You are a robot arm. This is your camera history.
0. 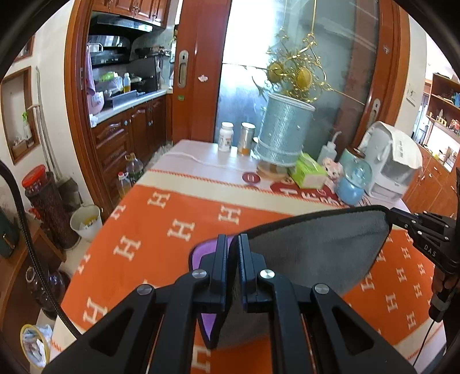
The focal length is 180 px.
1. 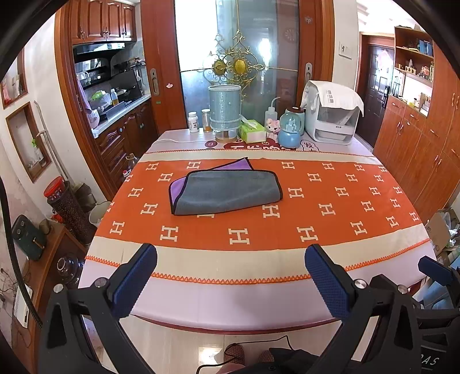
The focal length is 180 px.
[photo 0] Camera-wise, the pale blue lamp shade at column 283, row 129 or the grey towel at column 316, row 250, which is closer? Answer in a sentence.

The grey towel is closest.

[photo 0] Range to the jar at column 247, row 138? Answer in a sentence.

The camera is 23.6 inches from the jar at column 247, row 138.

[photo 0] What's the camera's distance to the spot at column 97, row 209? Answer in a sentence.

Its depth is about 41.2 inches.

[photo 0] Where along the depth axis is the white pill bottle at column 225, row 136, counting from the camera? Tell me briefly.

Looks like 24.0 inches.

